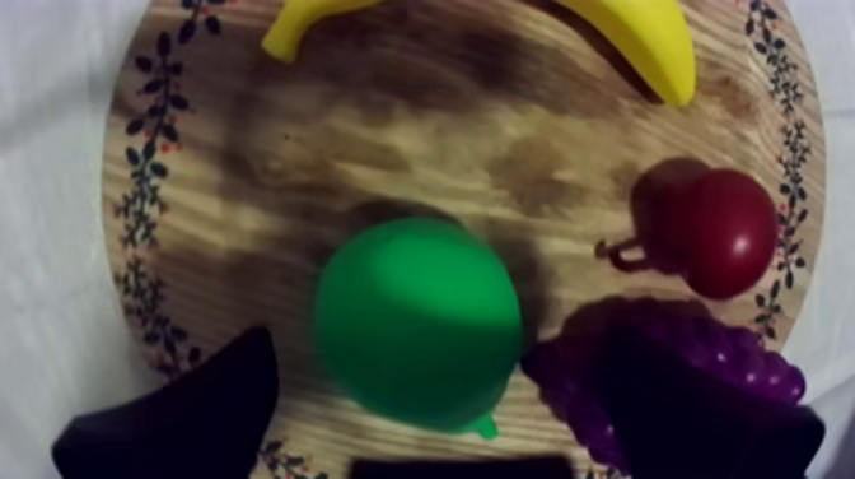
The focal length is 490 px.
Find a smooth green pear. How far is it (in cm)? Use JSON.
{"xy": [417, 319], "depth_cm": 13.3}
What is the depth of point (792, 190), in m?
0.188
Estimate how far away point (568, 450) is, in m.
0.212
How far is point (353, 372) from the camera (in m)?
0.141
